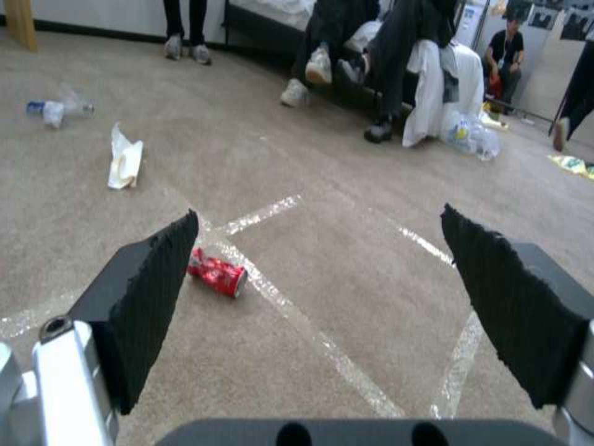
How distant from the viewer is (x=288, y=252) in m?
0.859

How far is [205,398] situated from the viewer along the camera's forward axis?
1.665 ft

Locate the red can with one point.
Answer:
(217, 275)

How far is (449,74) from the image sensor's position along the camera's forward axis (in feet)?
6.528

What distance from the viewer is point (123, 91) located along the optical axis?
1.492 m

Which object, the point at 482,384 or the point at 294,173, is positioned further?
the point at 294,173

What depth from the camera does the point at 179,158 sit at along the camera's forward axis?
3.677 ft

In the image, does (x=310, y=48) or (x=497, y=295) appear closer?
(x=497, y=295)

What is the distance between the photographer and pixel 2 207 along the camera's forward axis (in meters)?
0.726

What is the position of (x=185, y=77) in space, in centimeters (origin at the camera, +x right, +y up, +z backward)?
(-72.2, 70.6, -194.9)

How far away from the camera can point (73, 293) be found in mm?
598

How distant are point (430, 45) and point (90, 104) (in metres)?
1.837

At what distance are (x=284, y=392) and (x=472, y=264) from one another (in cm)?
50.8

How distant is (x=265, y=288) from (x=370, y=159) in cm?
105.3

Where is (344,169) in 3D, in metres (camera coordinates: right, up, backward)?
(0.220, 0.189, -1.415)

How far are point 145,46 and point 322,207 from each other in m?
2.054

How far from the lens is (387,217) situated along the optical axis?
115.3 cm

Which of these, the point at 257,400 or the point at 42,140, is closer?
the point at 257,400
